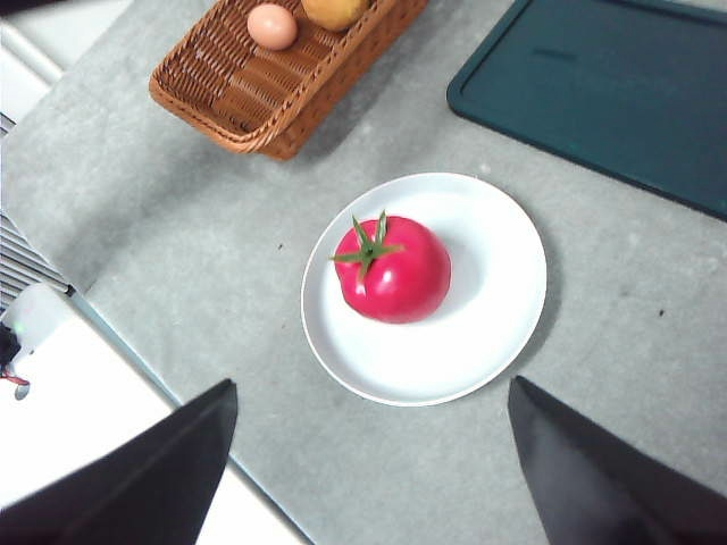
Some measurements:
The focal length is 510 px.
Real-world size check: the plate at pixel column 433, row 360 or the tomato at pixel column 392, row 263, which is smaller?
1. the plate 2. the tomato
2. the tomato
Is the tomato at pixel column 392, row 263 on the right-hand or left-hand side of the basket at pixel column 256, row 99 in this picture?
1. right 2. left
1. right
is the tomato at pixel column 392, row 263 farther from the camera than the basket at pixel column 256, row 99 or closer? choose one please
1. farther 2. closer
2. closer
